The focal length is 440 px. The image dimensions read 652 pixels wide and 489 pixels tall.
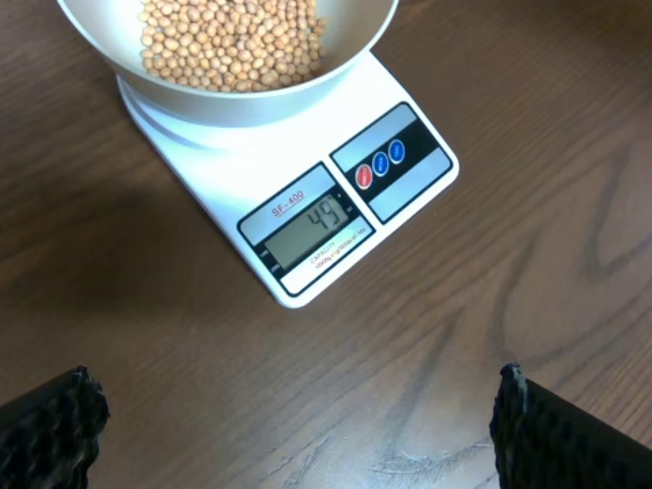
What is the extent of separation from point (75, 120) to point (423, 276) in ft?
0.81

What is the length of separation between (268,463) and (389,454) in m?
0.07

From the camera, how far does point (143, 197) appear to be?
27.0 cm

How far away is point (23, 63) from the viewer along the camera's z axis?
0.905ft

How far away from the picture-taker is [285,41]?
260 millimetres

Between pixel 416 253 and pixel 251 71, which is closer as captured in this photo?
pixel 251 71

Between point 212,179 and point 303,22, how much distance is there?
11.0 cm

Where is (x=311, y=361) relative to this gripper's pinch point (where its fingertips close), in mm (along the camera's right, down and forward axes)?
(-3, 37, 172)

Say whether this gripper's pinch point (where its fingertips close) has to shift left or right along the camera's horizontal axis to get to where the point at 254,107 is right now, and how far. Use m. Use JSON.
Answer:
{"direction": "left", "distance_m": 0.027}

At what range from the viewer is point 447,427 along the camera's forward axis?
27.3 centimetres

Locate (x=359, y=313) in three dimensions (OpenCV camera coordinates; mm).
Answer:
(20, 43, 279)

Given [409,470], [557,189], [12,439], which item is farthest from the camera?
[557,189]

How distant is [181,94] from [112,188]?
0.374 ft

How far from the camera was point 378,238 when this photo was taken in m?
0.28

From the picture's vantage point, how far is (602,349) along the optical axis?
305mm

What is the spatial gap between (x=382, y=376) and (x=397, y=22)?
26.0 centimetres

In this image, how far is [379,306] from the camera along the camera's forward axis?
0.28m

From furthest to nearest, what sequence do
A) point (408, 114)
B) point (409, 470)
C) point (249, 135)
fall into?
1. point (408, 114)
2. point (409, 470)
3. point (249, 135)

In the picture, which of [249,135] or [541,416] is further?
[249,135]

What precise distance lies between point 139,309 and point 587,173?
1.078 ft

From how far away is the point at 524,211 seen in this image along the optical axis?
319 mm

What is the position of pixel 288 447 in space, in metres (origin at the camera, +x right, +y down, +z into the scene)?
(-0.022, 0.117, 0.253)

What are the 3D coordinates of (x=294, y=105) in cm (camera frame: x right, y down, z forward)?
(-1.6, -6.6, 21.0)

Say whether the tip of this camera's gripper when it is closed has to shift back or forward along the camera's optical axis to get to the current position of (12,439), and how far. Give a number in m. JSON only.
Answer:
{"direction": "back", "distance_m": 0.026}

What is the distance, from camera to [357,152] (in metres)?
0.28

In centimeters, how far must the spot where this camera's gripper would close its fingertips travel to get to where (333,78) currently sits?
15.2

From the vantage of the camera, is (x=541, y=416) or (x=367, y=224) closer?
(x=541, y=416)
